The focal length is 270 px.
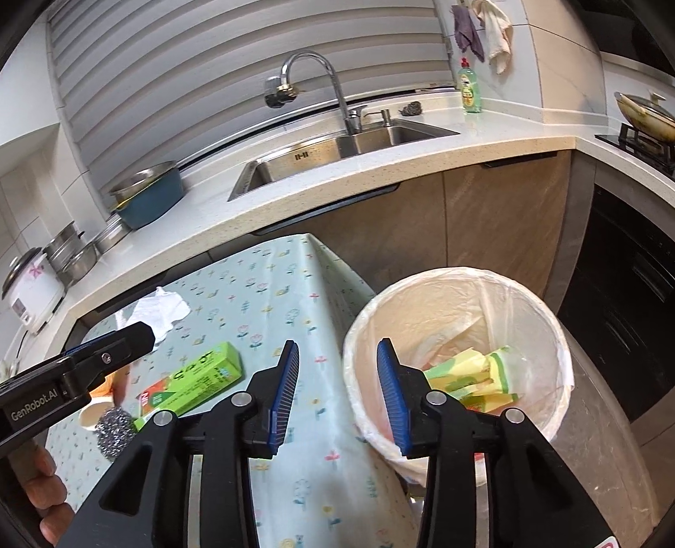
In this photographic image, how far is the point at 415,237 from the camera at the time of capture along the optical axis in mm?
581

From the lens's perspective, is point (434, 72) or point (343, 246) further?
point (434, 72)

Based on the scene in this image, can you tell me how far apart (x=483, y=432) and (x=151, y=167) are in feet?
3.646

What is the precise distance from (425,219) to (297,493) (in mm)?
544

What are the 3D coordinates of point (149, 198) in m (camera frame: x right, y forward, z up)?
(-0.585, 0.664, 0.241)

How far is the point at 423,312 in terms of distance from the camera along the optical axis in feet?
1.161

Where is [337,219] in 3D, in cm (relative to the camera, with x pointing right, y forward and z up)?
(0.0, 51.7, 10.6)

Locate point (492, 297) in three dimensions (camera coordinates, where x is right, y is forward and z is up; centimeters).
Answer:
(20.3, 30.9, -3.0)

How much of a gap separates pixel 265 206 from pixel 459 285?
344mm

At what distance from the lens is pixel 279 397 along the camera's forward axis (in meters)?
0.080

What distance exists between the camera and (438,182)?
0.508 meters

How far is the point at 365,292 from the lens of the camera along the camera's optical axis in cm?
56.7

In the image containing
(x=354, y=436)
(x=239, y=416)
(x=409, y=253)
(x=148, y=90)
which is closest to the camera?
(x=239, y=416)

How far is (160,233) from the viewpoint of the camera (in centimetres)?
56.7

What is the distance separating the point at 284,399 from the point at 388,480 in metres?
0.169

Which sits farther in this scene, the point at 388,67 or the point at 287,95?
the point at 388,67

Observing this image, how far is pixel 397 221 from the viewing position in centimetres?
54.7

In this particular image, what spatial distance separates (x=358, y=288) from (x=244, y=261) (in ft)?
0.786

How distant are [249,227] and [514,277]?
801 mm

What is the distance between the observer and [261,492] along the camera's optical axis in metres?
0.158

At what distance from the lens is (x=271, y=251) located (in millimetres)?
450

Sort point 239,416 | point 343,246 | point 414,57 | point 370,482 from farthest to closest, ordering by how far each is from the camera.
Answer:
point 414,57 > point 343,246 > point 370,482 > point 239,416

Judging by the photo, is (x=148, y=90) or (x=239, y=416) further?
(x=148, y=90)
